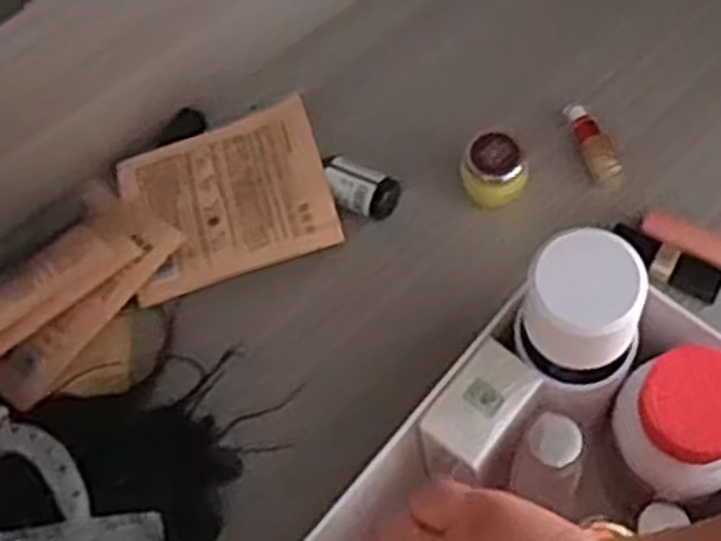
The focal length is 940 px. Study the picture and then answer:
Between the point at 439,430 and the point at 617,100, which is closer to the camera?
the point at 439,430

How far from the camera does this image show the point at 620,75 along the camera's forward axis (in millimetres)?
626

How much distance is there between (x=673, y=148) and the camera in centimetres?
60.3

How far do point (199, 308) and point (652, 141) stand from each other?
308 mm

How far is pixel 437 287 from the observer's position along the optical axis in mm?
572

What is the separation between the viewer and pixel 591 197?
602 mm

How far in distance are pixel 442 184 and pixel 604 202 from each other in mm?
107

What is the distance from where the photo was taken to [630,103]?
61.9 centimetres

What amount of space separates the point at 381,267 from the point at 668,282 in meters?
0.18

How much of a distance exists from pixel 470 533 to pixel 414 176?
28.9cm

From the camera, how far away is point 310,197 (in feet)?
1.94

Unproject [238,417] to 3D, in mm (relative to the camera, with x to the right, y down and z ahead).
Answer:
(-65, 80, 555)

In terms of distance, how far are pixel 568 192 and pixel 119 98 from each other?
292mm

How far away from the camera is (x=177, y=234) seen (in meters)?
0.59

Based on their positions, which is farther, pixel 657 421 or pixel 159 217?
pixel 159 217

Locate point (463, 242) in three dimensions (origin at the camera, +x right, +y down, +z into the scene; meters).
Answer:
(0.065, -0.018, 0.583)

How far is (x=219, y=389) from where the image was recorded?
0.56 m

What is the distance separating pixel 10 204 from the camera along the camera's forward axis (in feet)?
1.95

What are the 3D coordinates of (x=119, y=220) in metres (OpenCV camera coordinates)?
(-0.141, -0.032, 0.594)

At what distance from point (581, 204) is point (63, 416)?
1.062 feet

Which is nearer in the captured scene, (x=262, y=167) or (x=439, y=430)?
(x=439, y=430)
